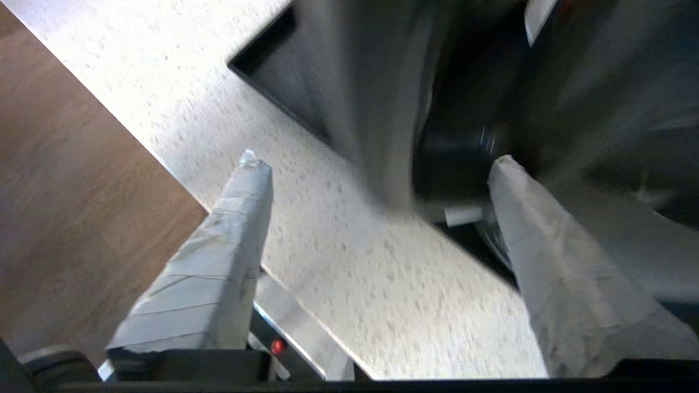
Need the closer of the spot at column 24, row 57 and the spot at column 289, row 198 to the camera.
spot at column 289, row 198
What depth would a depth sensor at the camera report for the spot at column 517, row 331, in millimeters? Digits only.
204
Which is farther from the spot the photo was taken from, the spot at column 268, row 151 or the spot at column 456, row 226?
spot at column 268, row 151
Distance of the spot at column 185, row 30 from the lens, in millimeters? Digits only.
294
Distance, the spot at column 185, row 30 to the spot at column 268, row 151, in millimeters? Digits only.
137
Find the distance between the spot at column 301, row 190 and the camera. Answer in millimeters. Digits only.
245
